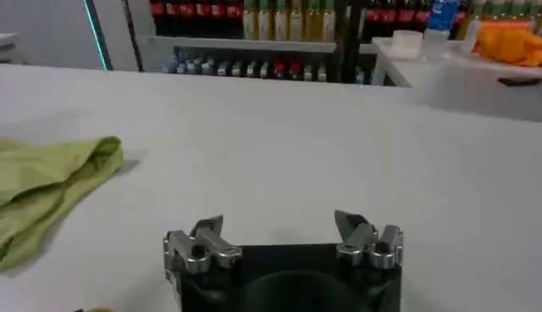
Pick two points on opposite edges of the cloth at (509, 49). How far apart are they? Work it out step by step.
True size ≈ 10.0 cm
Edge pixels: (509, 63), (511, 28)
Apparent size = √((511 - 509)² + (63 - 28)²) = 35 px
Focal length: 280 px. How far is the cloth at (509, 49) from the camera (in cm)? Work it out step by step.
Depth = focal length · true size / apparent size = 280 · 10.0 / 35 = 80.0 cm
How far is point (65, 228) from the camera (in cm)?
28.6
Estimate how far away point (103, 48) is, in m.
1.963
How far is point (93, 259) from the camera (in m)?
0.257
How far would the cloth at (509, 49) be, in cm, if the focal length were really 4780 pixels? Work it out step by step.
Depth = focal length · true size / apparent size = 4780 · 10.0 / 35 = 1365.7 cm
